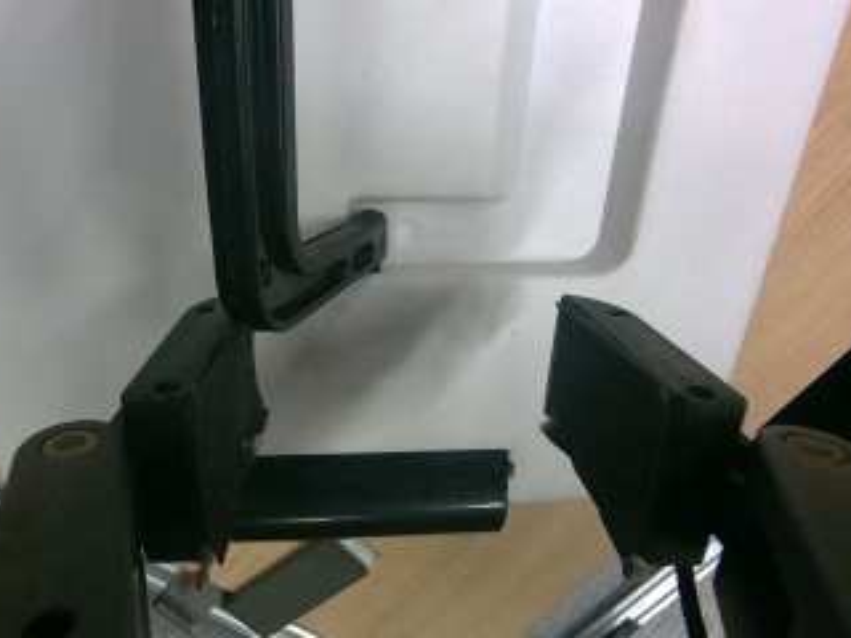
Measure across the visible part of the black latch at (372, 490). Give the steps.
Actual span ≈ 2.0 cm
Opposite edges: (372, 452), (374, 535)
Span in pixels = sqrt((374 - 372)^2 + (535 - 452)^2) = 83 px
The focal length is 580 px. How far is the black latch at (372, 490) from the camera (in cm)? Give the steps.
Distance = focal length * actual span / span in pixels = 580 * 2.0 / 83 = 14.0 cm
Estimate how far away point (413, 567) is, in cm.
19.0
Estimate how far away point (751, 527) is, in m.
0.07
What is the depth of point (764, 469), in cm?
6.5
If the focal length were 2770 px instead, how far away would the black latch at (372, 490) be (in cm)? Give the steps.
Distance = focal length * actual span / span in pixels = 2770 * 2.0 / 83 = 66.7 cm
